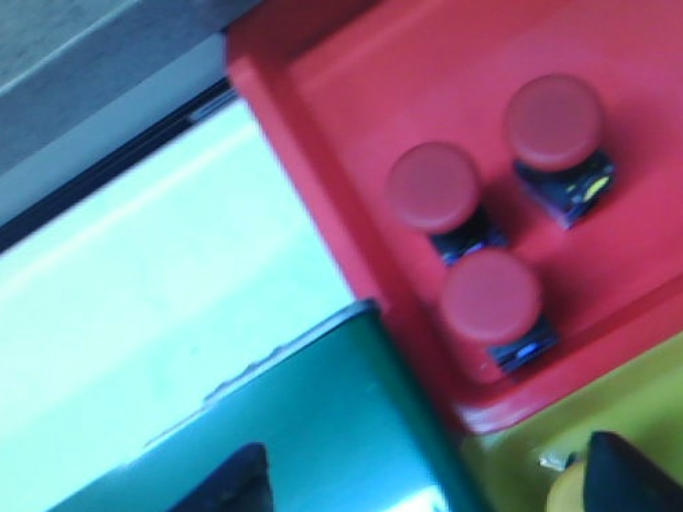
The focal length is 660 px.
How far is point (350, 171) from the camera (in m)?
0.351
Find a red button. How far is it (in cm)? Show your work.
Position in the image: (554, 115)
Edge pixels: (505, 123), (602, 123)
Size in pixels = 602 − 505 = 97 px
Physical size ≈ 3.6 cm
Distance from the camera = focal length × physical size ÷ size in pixels = 660 × 3.6 ÷ 97 = 24.5 cm
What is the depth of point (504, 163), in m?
0.331
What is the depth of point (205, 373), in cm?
35.1
